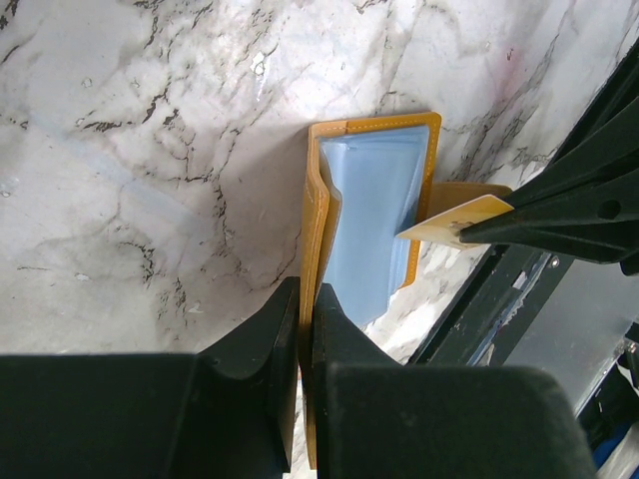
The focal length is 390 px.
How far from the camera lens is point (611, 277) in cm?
49.0

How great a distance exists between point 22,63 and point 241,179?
0.244 feet

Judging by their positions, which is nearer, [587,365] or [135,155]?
[135,155]

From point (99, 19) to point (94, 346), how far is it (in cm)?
11.3

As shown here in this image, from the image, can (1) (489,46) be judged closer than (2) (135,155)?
No

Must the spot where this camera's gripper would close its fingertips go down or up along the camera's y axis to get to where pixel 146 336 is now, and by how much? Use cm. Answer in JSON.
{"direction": "down", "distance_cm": 1.9}

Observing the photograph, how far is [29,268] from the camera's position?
0.126 m

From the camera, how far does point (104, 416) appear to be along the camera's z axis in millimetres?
30

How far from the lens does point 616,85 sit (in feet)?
1.000

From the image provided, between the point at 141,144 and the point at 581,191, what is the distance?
7.04 inches

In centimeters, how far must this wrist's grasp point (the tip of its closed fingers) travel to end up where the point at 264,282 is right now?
4.0

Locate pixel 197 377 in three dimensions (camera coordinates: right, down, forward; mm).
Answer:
(-11, 12, 35)

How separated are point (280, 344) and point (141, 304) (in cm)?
9.1

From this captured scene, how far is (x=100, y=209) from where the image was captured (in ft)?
0.430

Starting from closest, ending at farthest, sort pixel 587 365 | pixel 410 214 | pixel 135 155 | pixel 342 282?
pixel 135 155 → pixel 342 282 → pixel 410 214 → pixel 587 365

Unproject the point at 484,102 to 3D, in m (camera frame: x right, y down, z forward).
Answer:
(0.093, -0.082, 0.223)

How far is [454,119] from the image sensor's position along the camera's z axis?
0.214 meters

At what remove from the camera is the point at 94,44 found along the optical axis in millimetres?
113

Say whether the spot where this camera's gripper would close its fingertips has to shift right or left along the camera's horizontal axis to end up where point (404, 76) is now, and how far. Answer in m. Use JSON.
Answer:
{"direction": "right", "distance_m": 0.045}

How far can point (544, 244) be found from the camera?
212mm

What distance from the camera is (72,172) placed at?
122 mm

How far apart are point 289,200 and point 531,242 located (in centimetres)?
13.9

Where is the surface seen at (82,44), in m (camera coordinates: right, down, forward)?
(-0.069, -0.058, 0.112)

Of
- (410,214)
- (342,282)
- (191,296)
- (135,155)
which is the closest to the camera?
(135,155)

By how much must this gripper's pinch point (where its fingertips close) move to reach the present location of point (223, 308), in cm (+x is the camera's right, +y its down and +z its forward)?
(-3.8, 1.0, 2.6)

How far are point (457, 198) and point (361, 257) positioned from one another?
7.0 cm
